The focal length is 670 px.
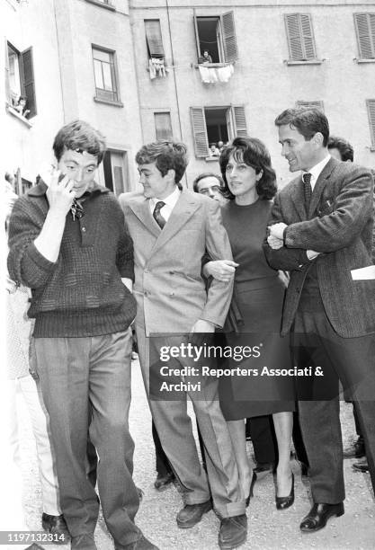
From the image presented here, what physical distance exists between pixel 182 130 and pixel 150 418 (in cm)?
1178

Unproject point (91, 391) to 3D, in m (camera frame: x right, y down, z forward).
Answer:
(-0.40, 0.48, 2.78)

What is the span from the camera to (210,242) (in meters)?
3.19

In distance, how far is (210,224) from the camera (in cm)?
317

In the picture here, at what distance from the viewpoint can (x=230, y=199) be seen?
11.7 feet

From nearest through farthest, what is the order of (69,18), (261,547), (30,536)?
(30,536), (261,547), (69,18)

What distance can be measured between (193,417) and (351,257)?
307cm

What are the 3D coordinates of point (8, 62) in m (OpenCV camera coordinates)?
(-3.10, -3.69, 11.60)

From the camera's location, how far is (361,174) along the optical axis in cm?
288

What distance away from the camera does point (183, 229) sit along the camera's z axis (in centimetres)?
315

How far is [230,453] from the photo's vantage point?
9.98ft

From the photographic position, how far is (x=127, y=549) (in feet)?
8.78

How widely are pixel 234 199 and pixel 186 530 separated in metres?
1.67

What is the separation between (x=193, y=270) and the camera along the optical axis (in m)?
3.16

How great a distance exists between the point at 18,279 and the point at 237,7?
1563 centimetres

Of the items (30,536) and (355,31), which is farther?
(355,31)

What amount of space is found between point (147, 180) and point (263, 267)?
2.37 ft

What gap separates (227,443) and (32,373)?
936mm

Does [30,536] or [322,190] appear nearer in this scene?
[30,536]

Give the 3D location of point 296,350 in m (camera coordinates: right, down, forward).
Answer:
(0.50, 0.35, 3.10)

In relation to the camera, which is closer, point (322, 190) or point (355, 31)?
point (322, 190)

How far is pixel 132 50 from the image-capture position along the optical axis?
618 inches

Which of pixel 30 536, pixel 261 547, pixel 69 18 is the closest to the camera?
pixel 30 536
